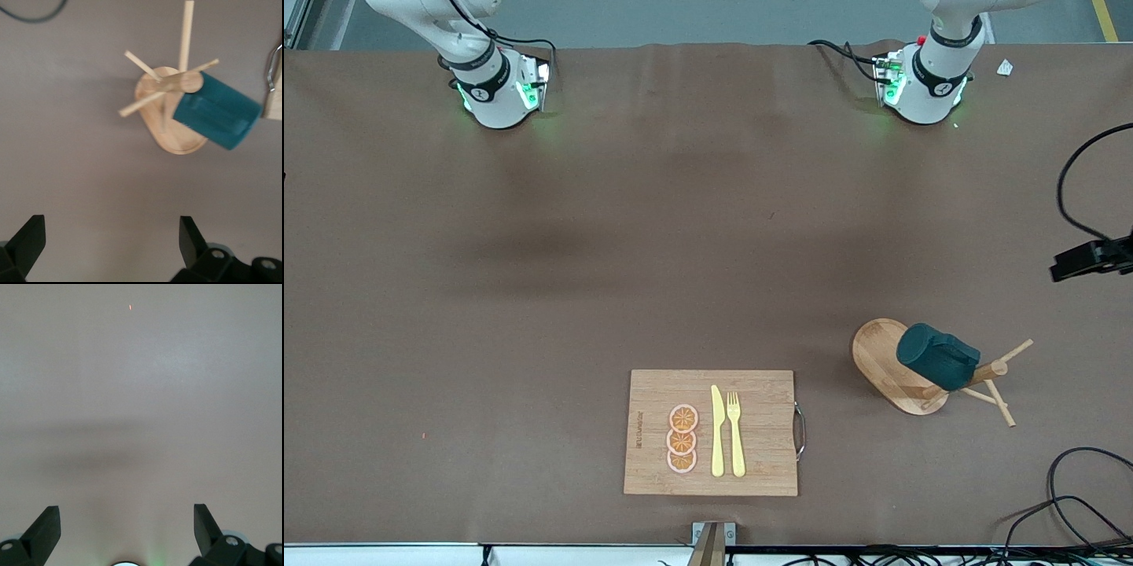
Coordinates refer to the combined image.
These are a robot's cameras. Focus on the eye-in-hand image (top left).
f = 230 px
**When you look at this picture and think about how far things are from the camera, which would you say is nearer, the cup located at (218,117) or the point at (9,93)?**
cup located at (218,117)

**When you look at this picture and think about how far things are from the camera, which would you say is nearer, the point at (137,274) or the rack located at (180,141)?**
rack located at (180,141)

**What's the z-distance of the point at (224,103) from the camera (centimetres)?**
28.9

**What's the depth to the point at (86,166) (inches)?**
22.3

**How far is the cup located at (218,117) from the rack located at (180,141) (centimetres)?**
26.8

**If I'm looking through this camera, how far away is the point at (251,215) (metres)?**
0.630

